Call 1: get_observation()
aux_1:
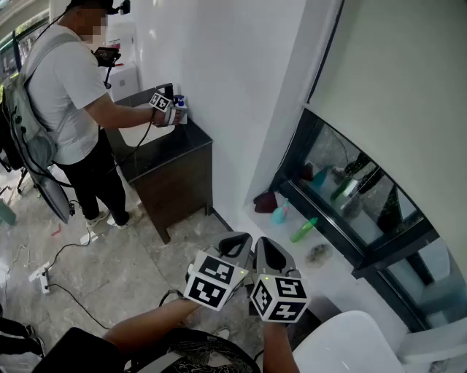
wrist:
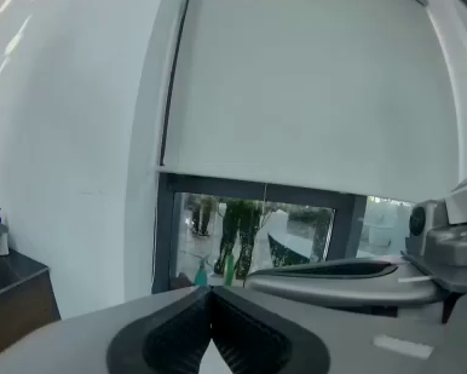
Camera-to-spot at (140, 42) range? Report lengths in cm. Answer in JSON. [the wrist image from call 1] {"estimate_cm": 39.2}
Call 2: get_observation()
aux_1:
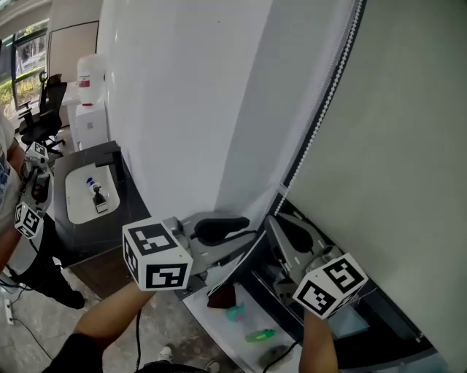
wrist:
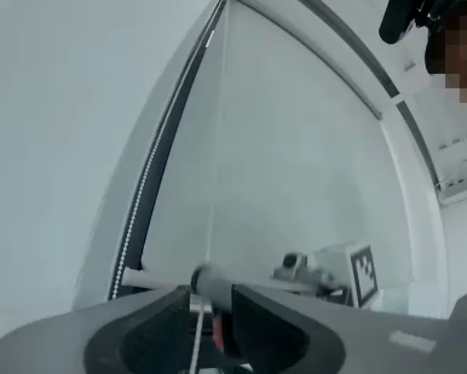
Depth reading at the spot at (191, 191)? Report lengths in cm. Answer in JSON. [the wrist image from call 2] {"estimate_cm": 27.7}
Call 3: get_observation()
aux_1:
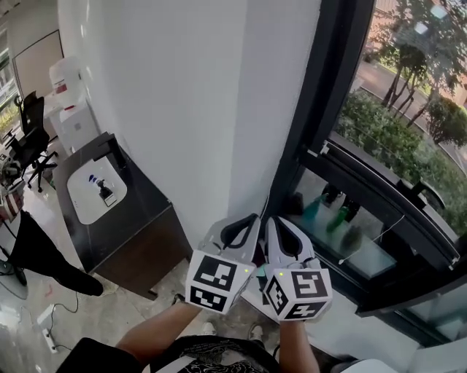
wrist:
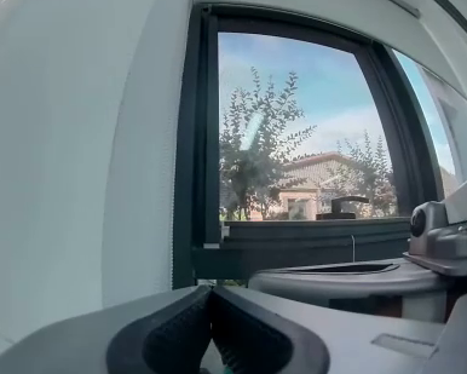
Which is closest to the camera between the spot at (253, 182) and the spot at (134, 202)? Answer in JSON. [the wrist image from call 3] {"estimate": "spot at (134, 202)"}
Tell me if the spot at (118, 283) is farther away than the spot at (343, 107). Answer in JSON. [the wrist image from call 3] {"estimate": false}
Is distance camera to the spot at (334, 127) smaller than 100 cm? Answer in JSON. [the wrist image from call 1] {"estimate": true}
